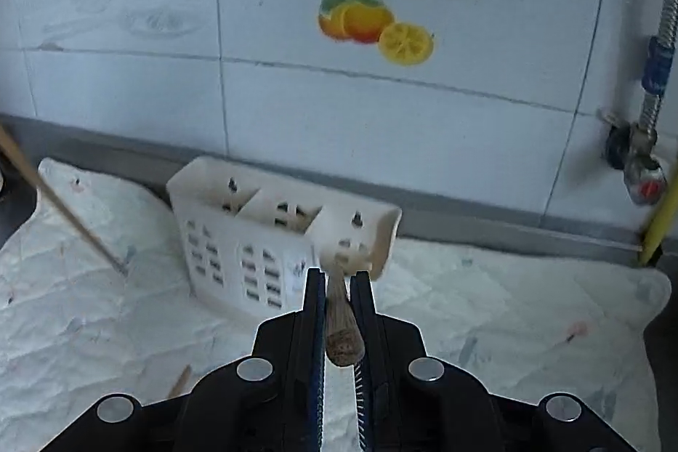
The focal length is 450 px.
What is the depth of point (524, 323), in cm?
41.2
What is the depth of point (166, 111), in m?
0.47
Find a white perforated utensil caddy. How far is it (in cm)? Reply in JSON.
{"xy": [253, 229], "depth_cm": 33.7}
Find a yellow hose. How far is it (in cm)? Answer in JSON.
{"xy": [666, 214], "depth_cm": 34.0}
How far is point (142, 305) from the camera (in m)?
0.42
